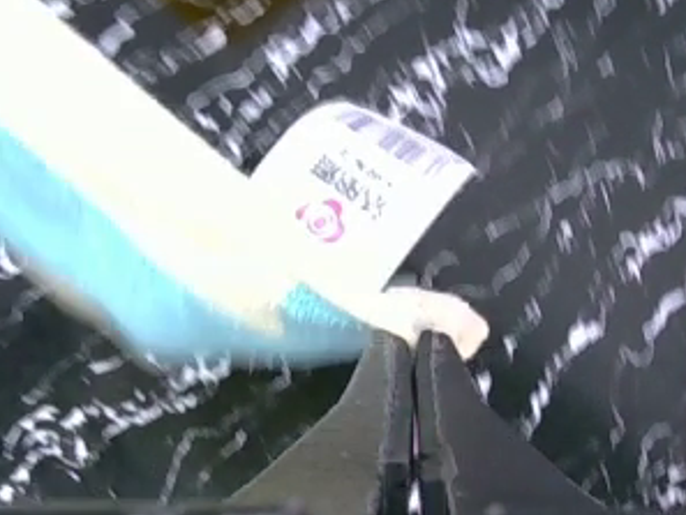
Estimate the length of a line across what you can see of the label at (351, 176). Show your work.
Real span ≈ 12.9 cm
Edge pixels: (291, 127), (421, 232)
Apparent span = √((421 - 291)² + (232 - 127)²) = 167 px
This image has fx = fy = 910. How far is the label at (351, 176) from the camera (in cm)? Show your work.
Distance from the camera = focal length × real span / apparent span = 910 × 12.9 / 167 = 70.3 cm
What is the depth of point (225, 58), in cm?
71.8
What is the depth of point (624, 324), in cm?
64.9
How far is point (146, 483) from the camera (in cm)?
56.4
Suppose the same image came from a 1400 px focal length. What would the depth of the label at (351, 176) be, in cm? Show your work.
Distance from the camera = focal length × real span / apparent span = 1400 × 12.9 / 167 = 108.1 cm
